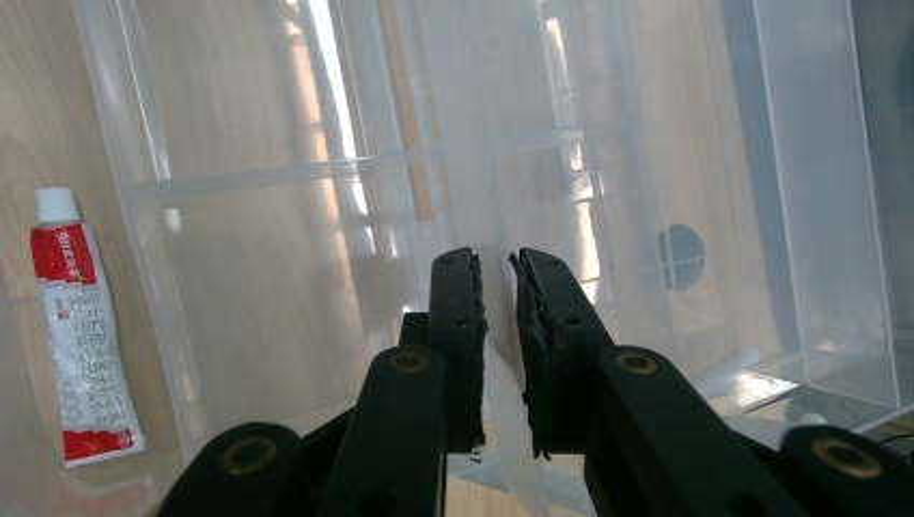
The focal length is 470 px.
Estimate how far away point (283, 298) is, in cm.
26.2
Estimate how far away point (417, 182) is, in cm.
28.1
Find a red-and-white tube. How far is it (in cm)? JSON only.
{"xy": [100, 425], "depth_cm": 22.2}
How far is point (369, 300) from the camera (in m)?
0.276
